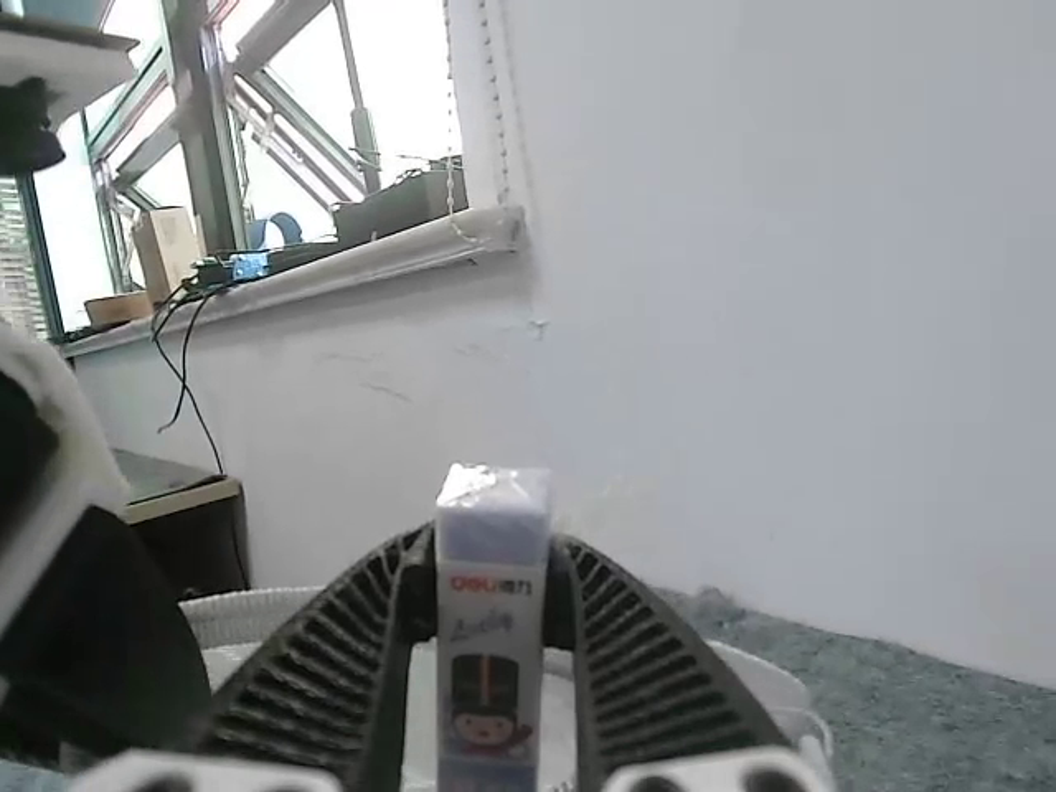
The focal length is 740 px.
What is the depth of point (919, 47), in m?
0.32
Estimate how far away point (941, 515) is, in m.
0.35
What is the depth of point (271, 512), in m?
0.94
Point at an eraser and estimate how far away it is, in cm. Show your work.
Pixel: (490, 662)
Endpoints: (438, 628), (542, 628)
Apparent size = 542 - 438 = 104 px
True size ≈ 1.6 cm
Distance = focal length × true size / apparent size = 740 × 1.6 / 104 = 11.4 cm
